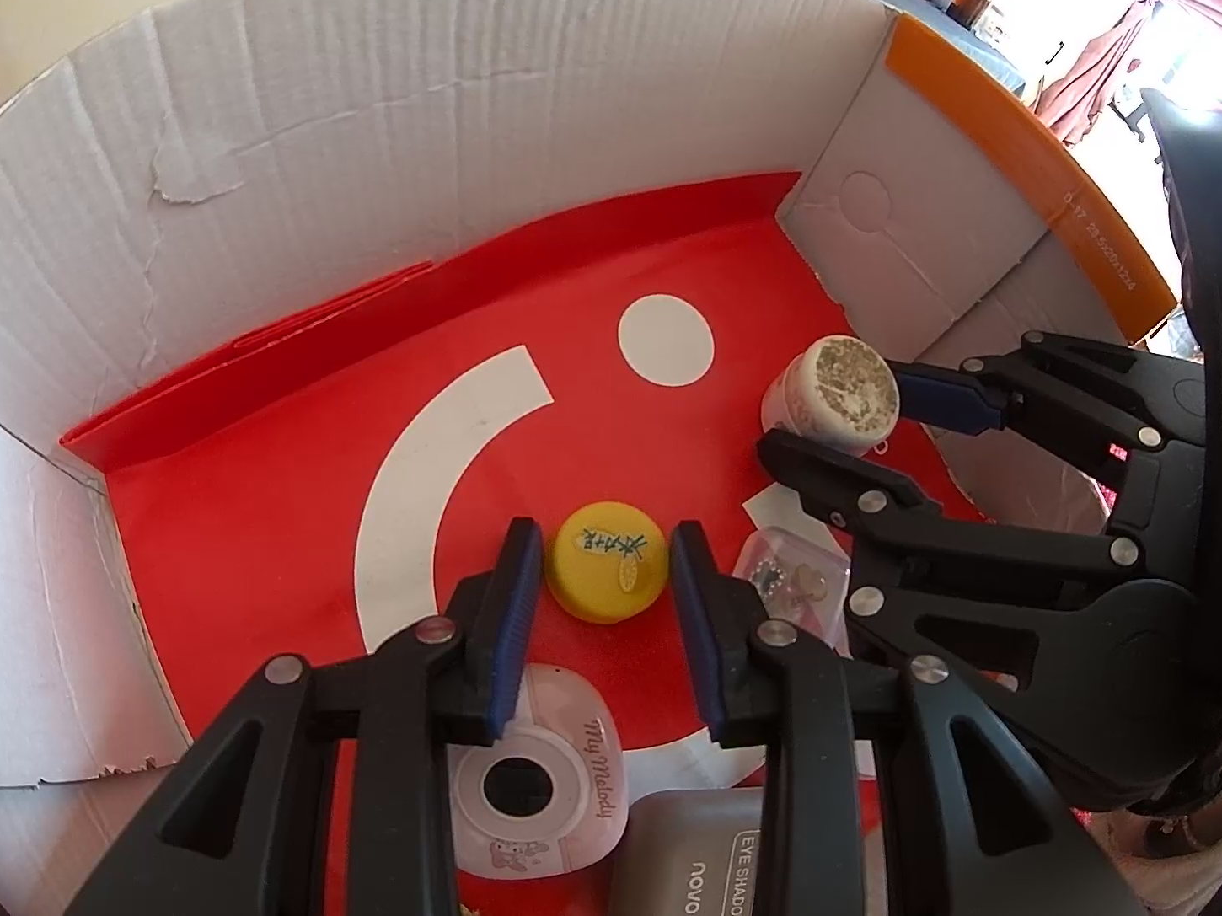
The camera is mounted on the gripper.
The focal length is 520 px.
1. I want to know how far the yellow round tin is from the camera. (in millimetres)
The yellow round tin sits about 117 mm away.
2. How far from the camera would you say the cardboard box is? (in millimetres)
The depth is 85 mm.
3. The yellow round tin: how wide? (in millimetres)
30 mm or so.
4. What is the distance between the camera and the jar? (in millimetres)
Roughly 133 mm.
